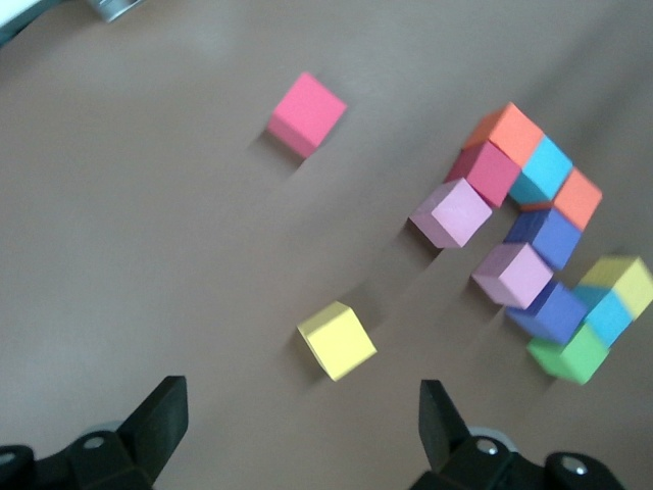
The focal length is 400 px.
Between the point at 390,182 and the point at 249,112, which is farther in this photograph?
the point at 390,182

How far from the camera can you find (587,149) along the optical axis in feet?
1.98

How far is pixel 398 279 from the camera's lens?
530 millimetres

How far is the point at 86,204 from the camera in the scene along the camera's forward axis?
440 mm

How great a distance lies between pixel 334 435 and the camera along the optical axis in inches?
20.04

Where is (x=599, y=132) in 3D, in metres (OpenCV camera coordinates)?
(0.418, -0.182, 0.607)

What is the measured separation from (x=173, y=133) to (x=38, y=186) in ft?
0.51

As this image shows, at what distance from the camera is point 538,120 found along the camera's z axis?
0.58m

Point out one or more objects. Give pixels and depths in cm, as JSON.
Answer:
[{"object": "yellow block", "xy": [336, 341], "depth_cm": 44.3}]

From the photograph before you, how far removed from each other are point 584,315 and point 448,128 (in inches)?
12.56

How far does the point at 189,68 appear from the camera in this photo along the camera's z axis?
0.47 meters

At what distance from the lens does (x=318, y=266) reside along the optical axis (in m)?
0.50

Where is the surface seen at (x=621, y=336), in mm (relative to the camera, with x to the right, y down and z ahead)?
(462, 137, 619)

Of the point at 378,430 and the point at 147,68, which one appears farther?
the point at 378,430

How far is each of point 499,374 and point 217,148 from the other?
49.3cm

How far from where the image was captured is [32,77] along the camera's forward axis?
42.7cm

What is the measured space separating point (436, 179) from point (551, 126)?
210 mm

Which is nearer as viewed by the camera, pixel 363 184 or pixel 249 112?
pixel 249 112
